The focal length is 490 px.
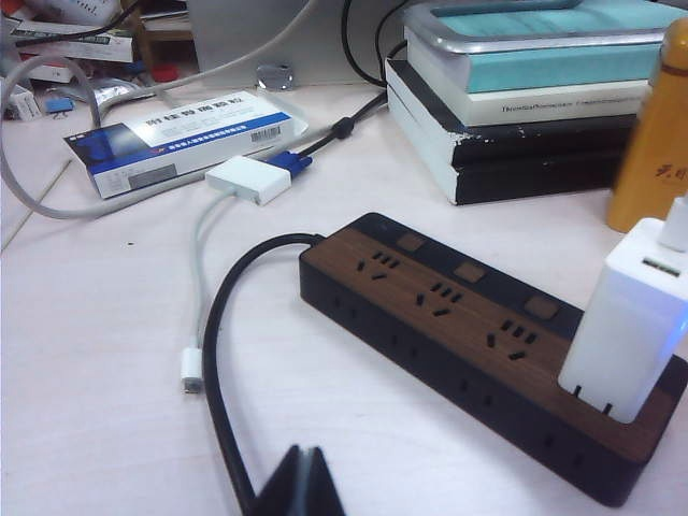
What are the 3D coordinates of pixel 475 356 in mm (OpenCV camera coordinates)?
(58, 46, 232)

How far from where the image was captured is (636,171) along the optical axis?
1.092 ft

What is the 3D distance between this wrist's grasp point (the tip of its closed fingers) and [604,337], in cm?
14.0

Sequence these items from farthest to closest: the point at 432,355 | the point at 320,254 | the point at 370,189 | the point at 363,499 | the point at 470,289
the point at 370,189
the point at 320,254
the point at 470,289
the point at 432,355
the point at 363,499

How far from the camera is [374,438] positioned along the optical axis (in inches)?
9.17

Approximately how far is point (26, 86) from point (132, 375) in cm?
49.2

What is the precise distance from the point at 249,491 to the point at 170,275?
171 mm

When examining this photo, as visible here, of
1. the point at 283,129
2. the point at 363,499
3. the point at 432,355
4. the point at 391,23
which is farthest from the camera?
the point at 391,23

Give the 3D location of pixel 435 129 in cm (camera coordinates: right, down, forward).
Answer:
(6.9, -10.8, 40.6)

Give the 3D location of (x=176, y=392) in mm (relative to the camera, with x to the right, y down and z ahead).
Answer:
(-92, 69, 254)

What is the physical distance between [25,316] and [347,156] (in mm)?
287

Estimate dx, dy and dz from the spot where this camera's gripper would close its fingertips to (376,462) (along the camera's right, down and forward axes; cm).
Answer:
(2.0, 5.5, 12.9)

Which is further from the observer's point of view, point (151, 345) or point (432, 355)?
point (151, 345)

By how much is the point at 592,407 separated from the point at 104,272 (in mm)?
301

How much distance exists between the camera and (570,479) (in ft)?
0.696

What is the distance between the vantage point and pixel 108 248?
353mm

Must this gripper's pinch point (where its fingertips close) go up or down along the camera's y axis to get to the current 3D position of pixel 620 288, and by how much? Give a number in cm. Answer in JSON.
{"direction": "up", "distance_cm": 2.8}

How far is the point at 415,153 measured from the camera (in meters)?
0.464

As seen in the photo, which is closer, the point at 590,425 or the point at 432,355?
the point at 590,425

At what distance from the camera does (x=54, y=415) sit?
0.245m

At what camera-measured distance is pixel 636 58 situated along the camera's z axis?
0.394 meters

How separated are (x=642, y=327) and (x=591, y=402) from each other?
0.048 m

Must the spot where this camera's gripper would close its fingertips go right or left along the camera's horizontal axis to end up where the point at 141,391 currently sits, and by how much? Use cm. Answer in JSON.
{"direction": "left", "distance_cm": 10.1}

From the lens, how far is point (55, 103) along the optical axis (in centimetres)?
55.3

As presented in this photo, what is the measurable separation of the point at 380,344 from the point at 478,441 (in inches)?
2.78

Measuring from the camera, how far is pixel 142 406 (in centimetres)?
24.8

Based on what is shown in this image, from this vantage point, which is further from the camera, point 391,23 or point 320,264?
point 391,23
